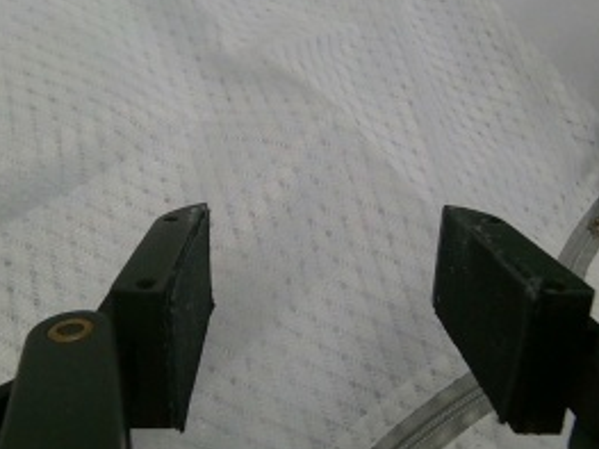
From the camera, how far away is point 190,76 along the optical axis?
0.180 meters

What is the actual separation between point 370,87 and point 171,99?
0.082 m

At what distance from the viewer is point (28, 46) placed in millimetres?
161

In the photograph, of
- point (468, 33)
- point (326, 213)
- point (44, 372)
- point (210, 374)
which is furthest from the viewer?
point (468, 33)

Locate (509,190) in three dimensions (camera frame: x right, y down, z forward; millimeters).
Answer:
(86, -14, 209)

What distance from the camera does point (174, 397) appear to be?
3.03 inches

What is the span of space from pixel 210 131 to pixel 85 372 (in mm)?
125

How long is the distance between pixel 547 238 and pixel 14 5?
0.217 metres

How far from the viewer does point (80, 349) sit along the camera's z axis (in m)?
0.065

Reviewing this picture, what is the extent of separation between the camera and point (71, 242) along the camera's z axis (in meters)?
0.143

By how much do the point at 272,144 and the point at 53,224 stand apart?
7.7 cm

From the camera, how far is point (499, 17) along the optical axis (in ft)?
0.801

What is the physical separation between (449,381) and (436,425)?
1.6 centimetres

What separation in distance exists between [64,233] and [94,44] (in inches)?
2.73

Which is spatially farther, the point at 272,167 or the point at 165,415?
the point at 272,167

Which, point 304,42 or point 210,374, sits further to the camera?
point 304,42

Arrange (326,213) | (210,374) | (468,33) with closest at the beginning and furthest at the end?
1. (210,374)
2. (326,213)
3. (468,33)

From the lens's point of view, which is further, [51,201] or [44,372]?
[51,201]

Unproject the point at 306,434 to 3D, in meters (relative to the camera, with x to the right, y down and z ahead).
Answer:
(0.002, 0.056, 0.131)

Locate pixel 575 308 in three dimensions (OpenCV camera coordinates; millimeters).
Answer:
(40, 12, 74)

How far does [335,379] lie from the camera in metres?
0.150

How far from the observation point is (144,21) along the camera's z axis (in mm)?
181

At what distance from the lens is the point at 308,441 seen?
13.0cm
